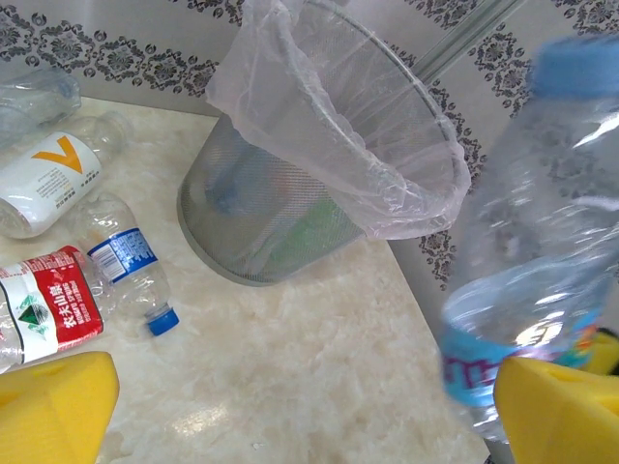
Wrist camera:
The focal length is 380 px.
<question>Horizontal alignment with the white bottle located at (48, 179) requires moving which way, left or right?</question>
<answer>Left</answer>
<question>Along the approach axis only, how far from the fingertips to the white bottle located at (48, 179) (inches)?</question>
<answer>10.8 in</answer>
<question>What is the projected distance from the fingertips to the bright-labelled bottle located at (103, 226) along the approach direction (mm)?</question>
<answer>275 mm</answer>
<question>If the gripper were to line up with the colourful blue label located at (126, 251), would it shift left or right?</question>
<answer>Left</answer>
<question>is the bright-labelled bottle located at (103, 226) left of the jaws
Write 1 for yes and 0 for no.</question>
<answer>1</answer>
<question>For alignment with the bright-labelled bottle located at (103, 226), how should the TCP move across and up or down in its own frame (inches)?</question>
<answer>8.0 in to the left, 3.4 in down</answer>
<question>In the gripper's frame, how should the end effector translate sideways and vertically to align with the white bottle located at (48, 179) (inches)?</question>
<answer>9.7 in to the left, 1.5 in down</answer>
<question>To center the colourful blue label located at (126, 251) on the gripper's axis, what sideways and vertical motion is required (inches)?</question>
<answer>7.2 in to the left, 4.4 in down</answer>
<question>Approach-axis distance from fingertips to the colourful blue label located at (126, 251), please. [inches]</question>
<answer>10.5 in</answer>
